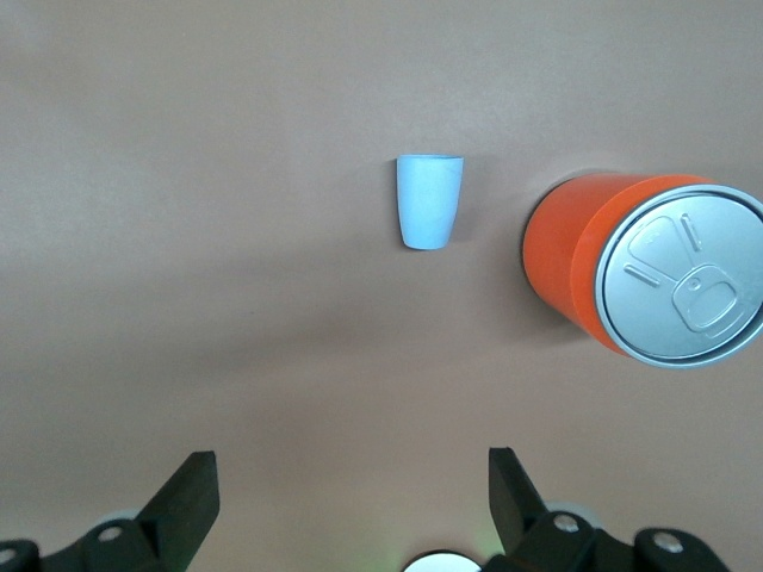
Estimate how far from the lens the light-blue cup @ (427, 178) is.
0.509 m or so.
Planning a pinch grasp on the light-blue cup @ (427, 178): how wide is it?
0.068 m
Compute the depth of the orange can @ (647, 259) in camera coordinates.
Close to 0.394 m.
